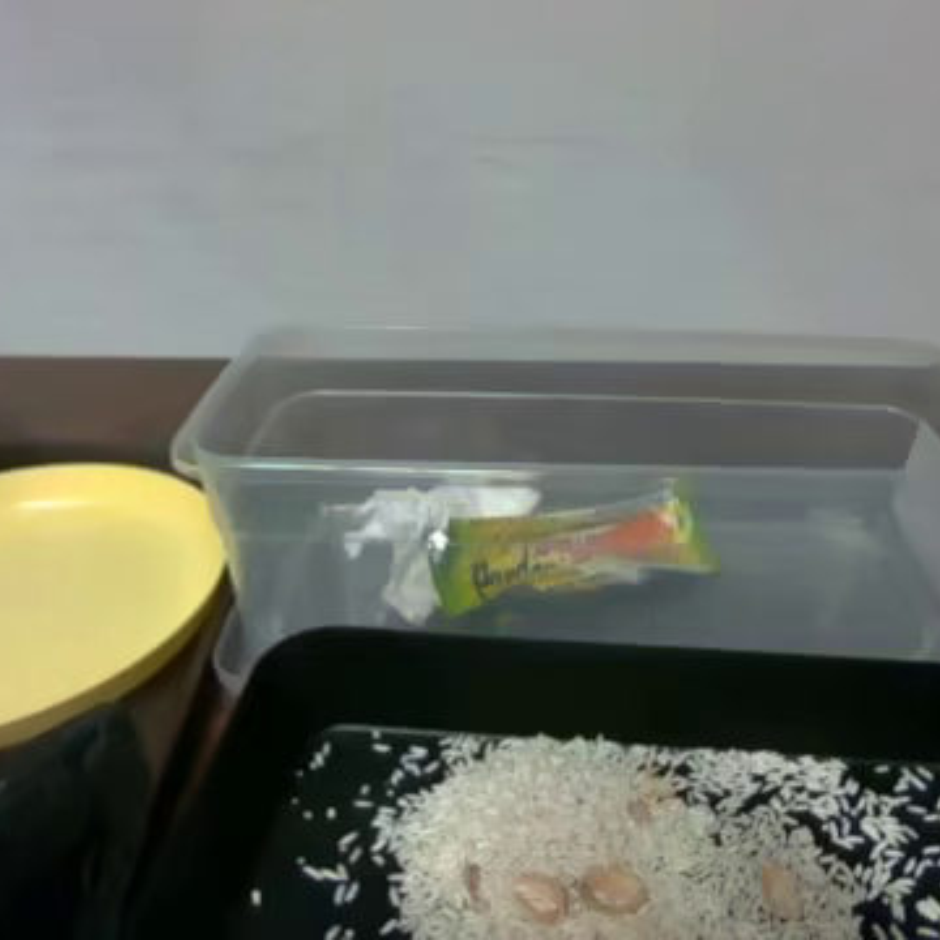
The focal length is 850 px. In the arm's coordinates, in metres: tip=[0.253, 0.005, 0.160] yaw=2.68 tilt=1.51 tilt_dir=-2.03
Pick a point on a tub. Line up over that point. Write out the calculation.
Tub: at (865, 497)
Spot straight below the gripper: below the picture
Error right in the picture ≈ 0.115 m
Error up in the picture ≈ 0.202 m
Picture right, in the arm's axes = (cos(yaw), sin(yaw)) = (cos(2.68), sin(2.68)) = (-0.895, 0.445)
Picture up, in the arm's axes = (-sin(yaw), cos(yaw)) = (-0.445, -0.895)
Move = error right · picture right + error up · picture up = 0.115 · (-0.895, 0.445) + 0.202 · (-0.445, -0.895) = (-0.193, -0.130) m
Goal = tip + move = (0.253, 0.005) + (-0.193, -0.130) = (0.060, -0.125) m
Length of the move = √((-0.193)² + (-0.130)²) = 0.233 m
Lined up before moving (within 0.02 m)? 0.233 ≥ 0.02, so no
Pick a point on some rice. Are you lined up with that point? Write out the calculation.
Rice: at (630, 810)
Spot straight below the gripper: below the picture
Error right in the picture ≈ 0.028 m
Error up in the picture ≈ 0.131 m
Picture right, in the arm's axes = (cos(yaw), sin(yaw)) = (cos(2.68), sin(2.68)) = (-0.895, 0.445)
Picture up, in the arm's axes = (-sin(yaw), cos(yaw)) = (-0.445, -0.895)
Move = error right · picture right + error up · picture up = 0.028 · (-0.895, 0.445) + 0.131 · (-0.445, -0.895) = (-0.083, -0.105) m
Goal = tip + move = (0.253, 0.005) + (-0.083, -0.105) = (0.170, -0.100) m
Length of the move = √((-0.083)² + (-0.105)²) = 0.134 m
Lined up (within 0.02 m)? 0.134 ≥ 0.02, so no
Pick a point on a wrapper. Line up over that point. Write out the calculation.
Wrapper: at (567, 547)
Spot straight below the gripper: below the picture
Error right in the picture ≈ 0.006 m
Error up in the picture ≈ 0.197 m
Picture right, in the arm's axes = (cos(yaw), sin(yaw)) = (cos(2.68), sin(2.68)) = (-0.895, 0.445)
Picture up, in the arm's axes = (-sin(yaw), cos(yaw)) = (-0.445, -0.895)
Move = error right · picture right + error up · picture up = 0.006 · (-0.895, 0.445) + 0.197 · (-0.445, -0.895) = (-0.093, -0.174) m
Goal = tip + move = (0.253, 0.005) + (-0.093, -0.174) = (0.160, -0.169) m
Length of the move = √((-0.093)² + (-0.174)²) = 0.197 m
Lined up before moving (within 0.02 m)? 0.197 ≥ 0.02, so no
